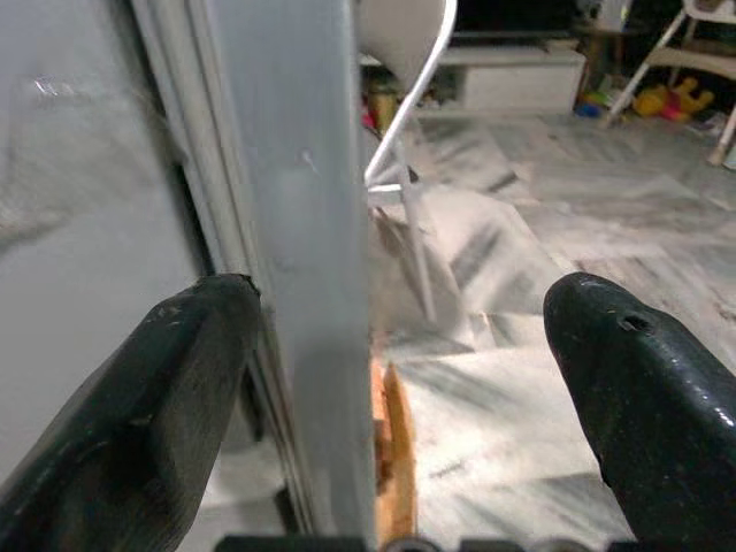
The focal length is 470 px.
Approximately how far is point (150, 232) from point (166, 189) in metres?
0.013

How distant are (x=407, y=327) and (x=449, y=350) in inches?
4.43

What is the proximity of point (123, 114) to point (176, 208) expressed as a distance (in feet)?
0.077

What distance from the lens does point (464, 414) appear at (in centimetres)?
93.4

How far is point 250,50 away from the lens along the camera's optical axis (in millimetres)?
88

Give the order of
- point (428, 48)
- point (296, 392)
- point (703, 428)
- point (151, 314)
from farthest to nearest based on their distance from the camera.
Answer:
point (428, 48) > point (296, 392) > point (151, 314) > point (703, 428)

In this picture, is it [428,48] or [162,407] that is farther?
[428,48]

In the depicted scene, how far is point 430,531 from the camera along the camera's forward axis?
77.7 centimetres

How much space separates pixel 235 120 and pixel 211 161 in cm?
1.1

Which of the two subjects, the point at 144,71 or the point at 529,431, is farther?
the point at 529,431

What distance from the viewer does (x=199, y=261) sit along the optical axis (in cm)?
11.4

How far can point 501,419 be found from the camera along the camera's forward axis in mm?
930

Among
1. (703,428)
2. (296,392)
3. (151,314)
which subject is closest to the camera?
(703,428)

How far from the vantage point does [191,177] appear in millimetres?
101

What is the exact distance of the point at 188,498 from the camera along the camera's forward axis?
0.069 m

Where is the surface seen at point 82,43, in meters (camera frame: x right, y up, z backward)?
(-0.055, 0.044, -0.088)

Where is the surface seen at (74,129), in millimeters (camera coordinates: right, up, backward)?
(-62, 31, -97)

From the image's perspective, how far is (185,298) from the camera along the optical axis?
0.275 ft

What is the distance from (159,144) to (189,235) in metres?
0.023

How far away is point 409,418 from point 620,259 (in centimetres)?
83.0

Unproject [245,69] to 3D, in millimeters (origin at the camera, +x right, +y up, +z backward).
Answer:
(-24, 40, -89)

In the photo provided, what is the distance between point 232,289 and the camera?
0.307 ft

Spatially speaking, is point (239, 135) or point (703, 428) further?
point (239, 135)
